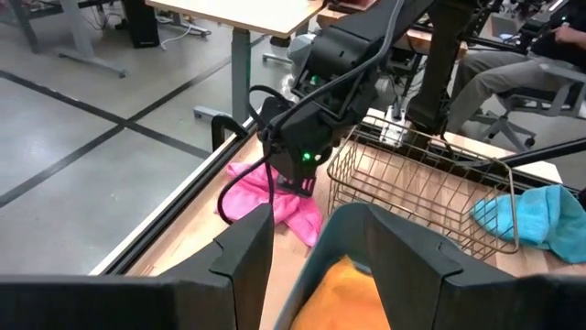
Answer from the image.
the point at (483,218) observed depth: 57.8 cm
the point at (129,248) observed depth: 45.3 cm
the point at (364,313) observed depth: 31.9 cm
